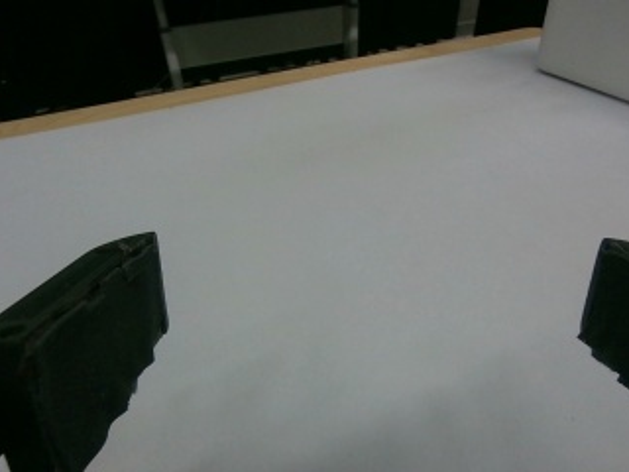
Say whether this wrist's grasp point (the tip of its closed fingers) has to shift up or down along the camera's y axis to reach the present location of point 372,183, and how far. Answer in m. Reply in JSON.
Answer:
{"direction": "up", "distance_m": 0.044}

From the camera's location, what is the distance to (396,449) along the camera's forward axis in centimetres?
15.5

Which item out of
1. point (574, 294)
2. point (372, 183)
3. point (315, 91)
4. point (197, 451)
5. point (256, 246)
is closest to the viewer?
point (197, 451)

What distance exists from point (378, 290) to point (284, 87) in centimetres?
29.3

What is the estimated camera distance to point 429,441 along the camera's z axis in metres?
0.157

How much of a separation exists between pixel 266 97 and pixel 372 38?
219.0 centimetres

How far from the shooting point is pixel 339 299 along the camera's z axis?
8.39 inches

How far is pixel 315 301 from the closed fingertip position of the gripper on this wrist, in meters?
0.104

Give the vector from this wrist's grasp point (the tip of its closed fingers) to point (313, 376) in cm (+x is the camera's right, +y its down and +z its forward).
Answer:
(-1.5, 5.2, 6.8)

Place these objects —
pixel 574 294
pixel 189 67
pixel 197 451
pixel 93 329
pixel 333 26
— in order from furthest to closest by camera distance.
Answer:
pixel 333 26 → pixel 189 67 → pixel 574 294 → pixel 197 451 → pixel 93 329

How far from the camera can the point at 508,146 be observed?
0.330 metres

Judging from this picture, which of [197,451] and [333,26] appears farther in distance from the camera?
[333,26]

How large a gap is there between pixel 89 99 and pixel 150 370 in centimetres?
179.8

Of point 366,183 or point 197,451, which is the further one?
point 366,183

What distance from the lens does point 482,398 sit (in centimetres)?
16.9

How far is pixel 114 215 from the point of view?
27.6cm

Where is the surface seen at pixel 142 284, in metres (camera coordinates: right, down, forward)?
(-0.032, 0.009, 0.080)

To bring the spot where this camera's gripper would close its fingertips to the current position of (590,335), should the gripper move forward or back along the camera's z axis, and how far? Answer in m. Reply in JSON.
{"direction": "back", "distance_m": 0.024}

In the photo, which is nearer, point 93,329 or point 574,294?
point 93,329

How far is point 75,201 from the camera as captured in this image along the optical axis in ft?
0.951

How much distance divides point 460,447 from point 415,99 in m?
0.333

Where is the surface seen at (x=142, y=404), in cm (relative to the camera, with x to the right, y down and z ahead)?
(-6.9, 6.8, 17.4)

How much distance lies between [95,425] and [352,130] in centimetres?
32.0

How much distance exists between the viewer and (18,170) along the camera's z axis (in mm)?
324

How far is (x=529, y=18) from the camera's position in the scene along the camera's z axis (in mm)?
1181

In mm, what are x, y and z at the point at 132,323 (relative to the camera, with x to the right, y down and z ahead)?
(-32, 16, 77)

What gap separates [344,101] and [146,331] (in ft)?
1.191
